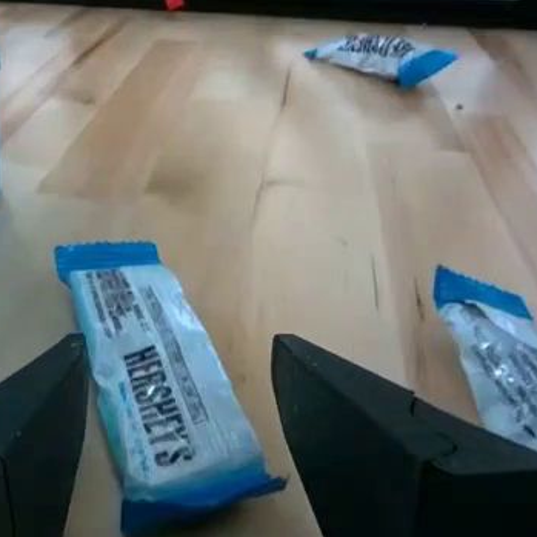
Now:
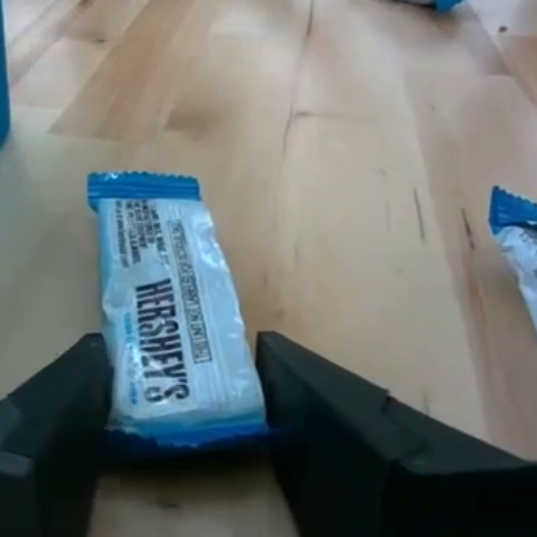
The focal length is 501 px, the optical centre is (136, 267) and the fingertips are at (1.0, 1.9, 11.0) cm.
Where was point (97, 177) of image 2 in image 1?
[64, 249]
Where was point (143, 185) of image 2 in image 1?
[110, 254]
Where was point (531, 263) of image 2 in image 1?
[469, 339]
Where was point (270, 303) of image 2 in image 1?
[235, 368]
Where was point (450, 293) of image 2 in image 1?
[400, 361]
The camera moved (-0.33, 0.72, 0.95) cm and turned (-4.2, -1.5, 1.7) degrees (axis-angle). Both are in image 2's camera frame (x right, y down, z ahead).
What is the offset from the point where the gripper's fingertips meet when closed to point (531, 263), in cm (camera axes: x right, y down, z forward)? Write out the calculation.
Match in image 1: (469, 339)
Lens distortion: small
Corrected for the turn = (469, 339) rotated by (4.2, 1.5, -1.7) degrees = (487, 293)
Parallax in x = 487 - 531 = -44 px
Pixels from centre = 487 - 136 = 351 px
Depth = (focal length * move right - pixels from centre * move ahead) / parallax = (501 * (-0.33) - 351 * 0.95) / (-44) = (-165.33 - 333.45) / (-44) = -498.78 / (-44) = 11.3 cm
Right of the camera ≈ 9.1 cm
Down from the camera ≈ -0.1 cm
From the fingertips = (right, down, depth) - fingertips = (9.1, -0.1, 11.3) - (1.0, 1.9, 11.0) = (8.1, -2.0, 0.3) cm
Would the fingertips close on that exact spot? no
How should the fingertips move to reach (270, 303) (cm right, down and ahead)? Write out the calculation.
Match in image 1: (235, 368)
Lens distortion: small
Corrected for the turn = (235, 368) rotated by (4.2, 1.5, -1.7) degrees = (250, 328)
Parallax in y = 328 - 303 = 25 px
Pixels from centre = 328 - 267 = 61 px
Depth = (focal length * move down - pixels from centre * move ahead) / parallax = (501 * 0.72 - 61 * 0.95) / 25 = (360.72 - 57.95) / 25 = 302.77 / 25 = 12.1 cm
Right of the camera = (x - centre x) * depth / focal length = (270 - 136) * 12.1 / 501 = 3.2 cm
Down from the camera = (y - centre y) * depth / focal length = (303 - 267) * 12.1 / 501 = 0.9 cm
From the fingertips = (right, down, depth) - fingertips = (3.2, 0.9, 12.1) - (1.0, 1.9, 11.0) = (2.2, -1.0, 1.1) cm
Would the fingertips close on that exact spot? maybe
